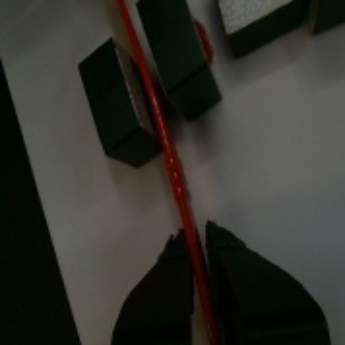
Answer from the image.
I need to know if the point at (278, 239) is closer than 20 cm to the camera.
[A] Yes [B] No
A
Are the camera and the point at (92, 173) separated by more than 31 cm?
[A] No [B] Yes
A
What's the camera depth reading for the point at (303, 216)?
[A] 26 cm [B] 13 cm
B
